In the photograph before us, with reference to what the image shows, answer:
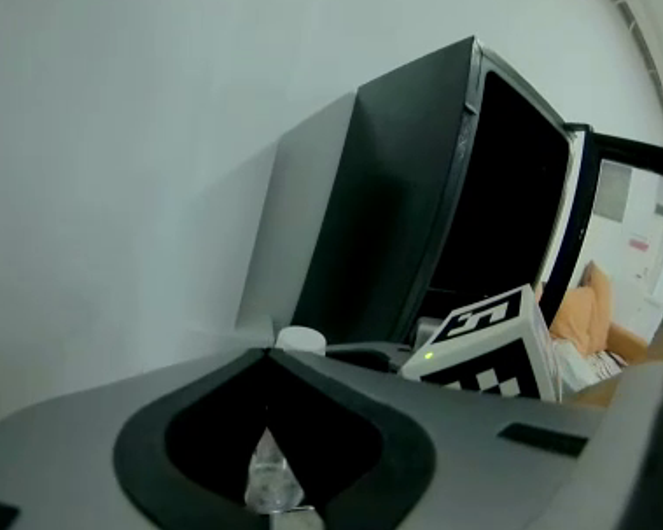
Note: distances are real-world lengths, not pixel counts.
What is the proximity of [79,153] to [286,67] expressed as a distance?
45.2cm

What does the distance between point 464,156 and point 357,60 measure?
1.417ft

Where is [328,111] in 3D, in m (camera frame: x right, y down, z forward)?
(0.006, -0.367, 0.576)

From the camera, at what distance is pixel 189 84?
36.0 centimetres

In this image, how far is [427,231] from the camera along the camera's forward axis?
1.201 feet

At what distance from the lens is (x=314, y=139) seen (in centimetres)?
59.0

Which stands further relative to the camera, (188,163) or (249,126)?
(249,126)

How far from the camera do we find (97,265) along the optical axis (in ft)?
1.31

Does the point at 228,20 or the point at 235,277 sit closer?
the point at 228,20

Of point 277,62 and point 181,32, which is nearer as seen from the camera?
point 181,32

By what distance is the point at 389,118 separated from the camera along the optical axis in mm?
465

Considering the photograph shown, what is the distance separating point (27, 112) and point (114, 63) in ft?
0.66

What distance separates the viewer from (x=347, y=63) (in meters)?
0.55

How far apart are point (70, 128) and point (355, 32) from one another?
2.253 ft

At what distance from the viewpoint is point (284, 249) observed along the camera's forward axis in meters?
0.67

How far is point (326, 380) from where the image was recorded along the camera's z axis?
8.5 cm

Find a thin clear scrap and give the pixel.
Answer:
(272, 485)

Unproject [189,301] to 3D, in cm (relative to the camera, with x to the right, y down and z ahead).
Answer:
(-31.7, 9.3, 54.8)
